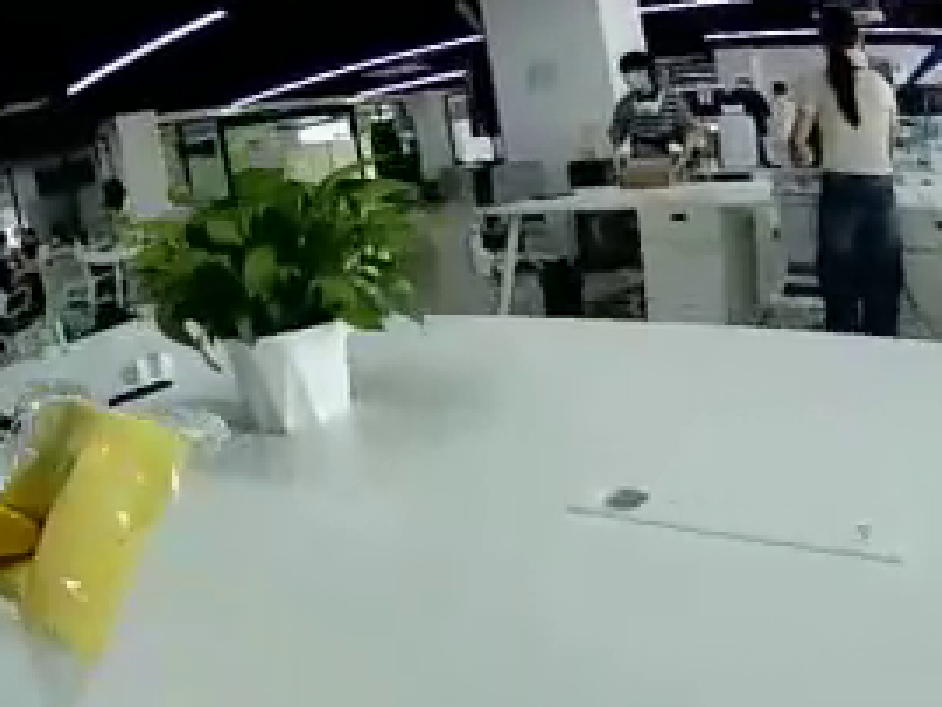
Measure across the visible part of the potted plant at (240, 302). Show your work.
Physical span: about 32.4 cm
Endpoints: (148, 302), (407, 302)
Span in the image = 407 - 148 = 259 px
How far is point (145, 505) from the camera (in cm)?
26.0
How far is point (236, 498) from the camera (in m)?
0.780
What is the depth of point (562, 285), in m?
4.283
